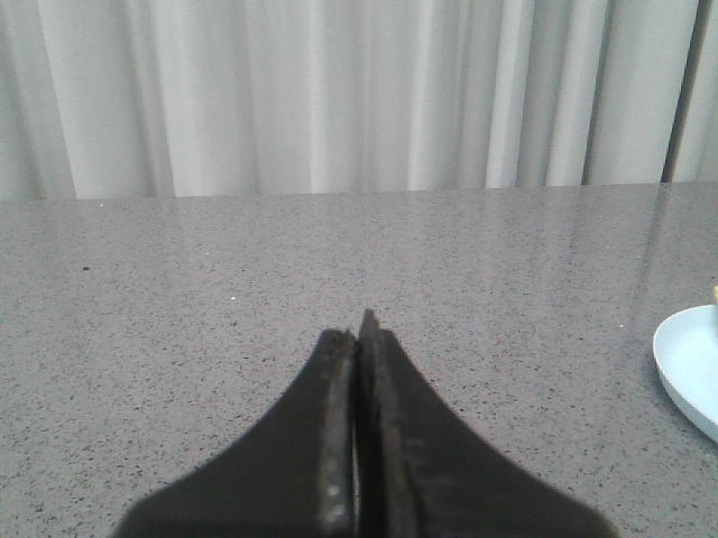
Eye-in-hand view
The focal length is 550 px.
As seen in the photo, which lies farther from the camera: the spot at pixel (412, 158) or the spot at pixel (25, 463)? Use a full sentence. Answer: Of the pair the spot at pixel (412, 158) and the spot at pixel (25, 463), the one farther out is the spot at pixel (412, 158).
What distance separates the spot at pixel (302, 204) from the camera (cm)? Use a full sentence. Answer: From the lens, the spot at pixel (302, 204) is about 70.0 cm away.
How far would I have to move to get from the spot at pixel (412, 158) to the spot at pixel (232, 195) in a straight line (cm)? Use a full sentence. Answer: The spot at pixel (232, 195) lies at a distance from the spot at pixel (412, 158) of about 24.6 cm.
